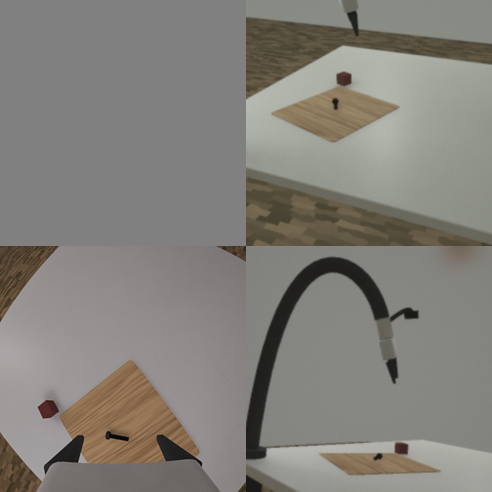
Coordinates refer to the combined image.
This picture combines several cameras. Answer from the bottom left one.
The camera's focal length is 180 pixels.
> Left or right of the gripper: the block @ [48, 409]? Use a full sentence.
Aligning the TCP with the block @ [48, 409] requires a shift to the left.
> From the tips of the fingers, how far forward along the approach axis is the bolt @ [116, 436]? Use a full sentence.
Only counting the approach direction, the bolt @ [116, 436] is forward of the fingertip plane by 22.2 centimetres.
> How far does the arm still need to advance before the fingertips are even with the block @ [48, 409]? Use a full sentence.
The remaining forward travel before the fingers are even with the block @ [48, 409] is 26.8 centimetres.
